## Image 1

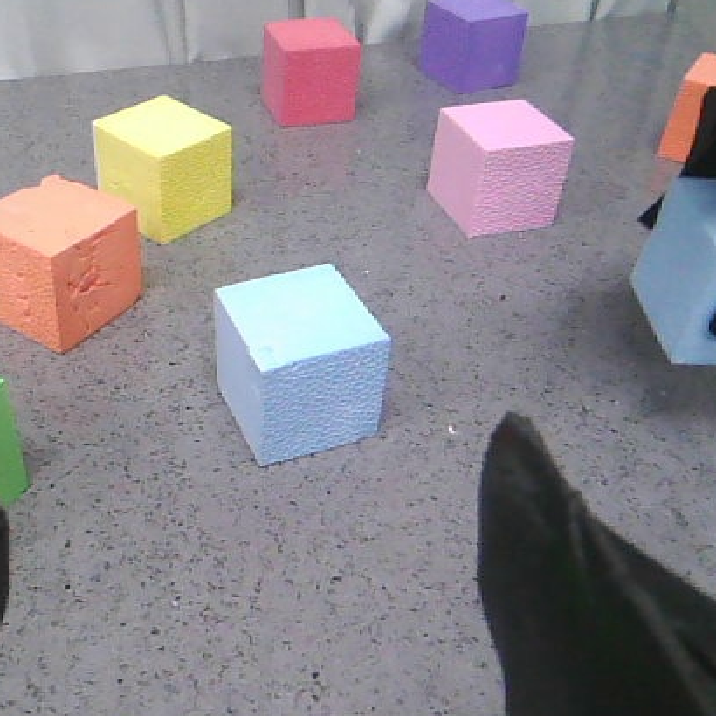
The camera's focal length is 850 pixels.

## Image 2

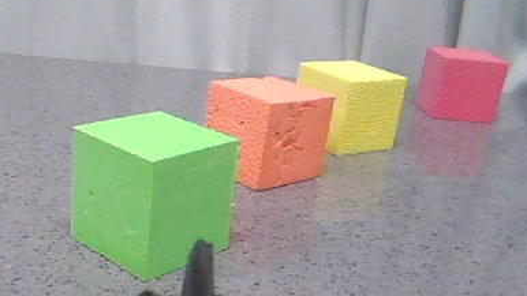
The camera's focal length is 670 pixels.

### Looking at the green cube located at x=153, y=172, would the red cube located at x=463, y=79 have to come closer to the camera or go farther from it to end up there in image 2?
closer

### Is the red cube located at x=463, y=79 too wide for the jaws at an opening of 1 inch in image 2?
Yes

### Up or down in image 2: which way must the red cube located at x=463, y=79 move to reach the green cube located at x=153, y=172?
down

